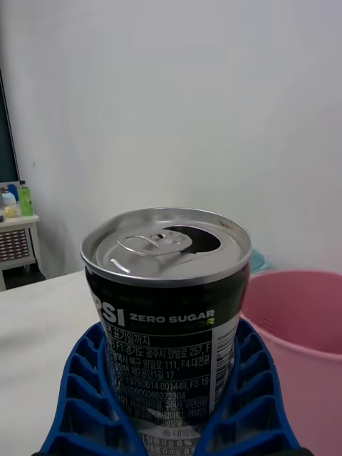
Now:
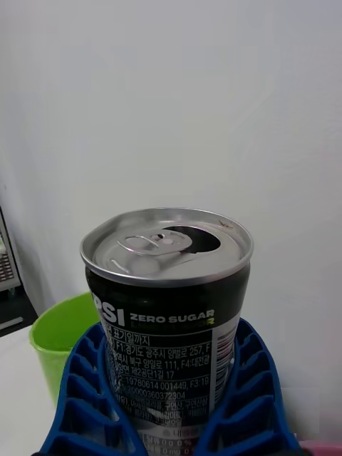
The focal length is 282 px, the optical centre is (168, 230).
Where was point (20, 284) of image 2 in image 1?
[35, 262]
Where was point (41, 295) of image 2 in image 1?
[62, 266]
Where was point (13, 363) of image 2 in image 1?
[62, 294]
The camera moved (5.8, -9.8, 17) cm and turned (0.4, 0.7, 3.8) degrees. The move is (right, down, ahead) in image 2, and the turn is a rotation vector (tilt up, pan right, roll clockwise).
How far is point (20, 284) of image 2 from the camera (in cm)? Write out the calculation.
In image 1: (35, 262)
Lens distortion: small
Without the rotation = (35, 262) rotated by (-0.4, -0.7, -3.8) degrees = (33, 273)
Disparity in x = 33 - 20 = 13 px
Pixels from centre = 33 - 168 = -135 px
Depth = (focal length * move right - pixels from centre * move ahead) / disparity = (282 * 5.8 - (-135) * 17) / 13 = (1635.6 - (-2295)) / 13 = 3930.6 / 13 = 302.4 cm
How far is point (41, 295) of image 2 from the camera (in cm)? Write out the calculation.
In image 1: (62, 266)
Lens distortion: small
Without the rotation = (62, 266) rotated by (-0.4, -0.7, -3.8) degrees = (61, 275)
Disparity in x = 61 - 41 = 20 px
Pixels from centre = 61 - 168 = -107 px
Depth = (focal length * move right - pixels from centre * move ahead) / disparity = (282 * 5.8 - (-107) * 17) / 20 = (1635.6 - (-1819)) / 20 = 3454.6 / 20 = 172.7 cm
